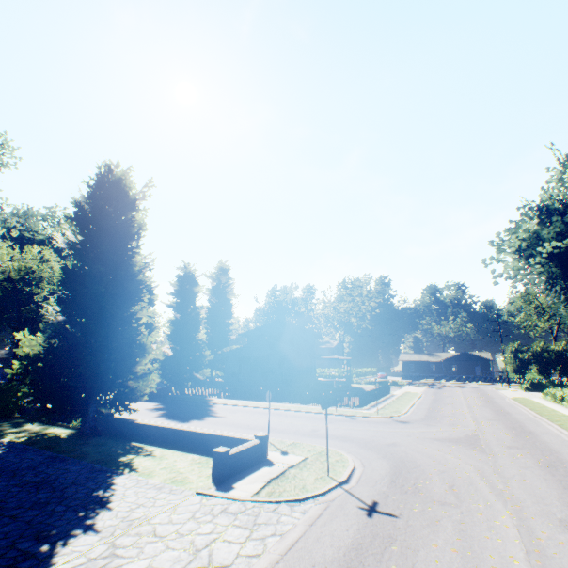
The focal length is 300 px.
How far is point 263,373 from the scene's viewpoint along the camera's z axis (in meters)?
35.4

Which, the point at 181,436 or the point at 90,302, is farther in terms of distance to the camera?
the point at 90,302

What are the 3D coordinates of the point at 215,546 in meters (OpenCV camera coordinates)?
(-1.43, 5.52, 6.22)

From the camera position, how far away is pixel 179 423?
1886cm

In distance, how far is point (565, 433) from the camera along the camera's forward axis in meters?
17.0

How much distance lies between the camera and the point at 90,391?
632 inches

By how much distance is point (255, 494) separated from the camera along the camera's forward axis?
862 cm

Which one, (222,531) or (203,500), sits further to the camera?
(203,500)

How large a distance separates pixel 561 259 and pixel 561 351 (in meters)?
37.2

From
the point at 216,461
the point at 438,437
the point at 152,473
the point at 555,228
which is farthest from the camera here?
the point at 555,228

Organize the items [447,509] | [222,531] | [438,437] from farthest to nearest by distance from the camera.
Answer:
[438,437] > [447,509] > [222,531]

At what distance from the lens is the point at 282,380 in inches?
1375

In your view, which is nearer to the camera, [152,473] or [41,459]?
[152,473]

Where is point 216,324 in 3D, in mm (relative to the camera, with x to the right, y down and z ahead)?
(-14007, 8642, 62174)

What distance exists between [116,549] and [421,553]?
6306 millimetres

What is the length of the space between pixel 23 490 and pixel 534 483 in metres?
16.1

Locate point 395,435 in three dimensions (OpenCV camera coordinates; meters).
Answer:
(5.95, 8.18, 16.07)

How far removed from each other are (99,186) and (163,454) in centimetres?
1511

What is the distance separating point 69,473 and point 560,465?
59.8ft

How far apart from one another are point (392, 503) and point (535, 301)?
71.0 m

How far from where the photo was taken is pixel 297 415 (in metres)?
22.2

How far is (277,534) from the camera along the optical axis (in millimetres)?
6701

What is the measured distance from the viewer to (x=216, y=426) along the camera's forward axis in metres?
18.1
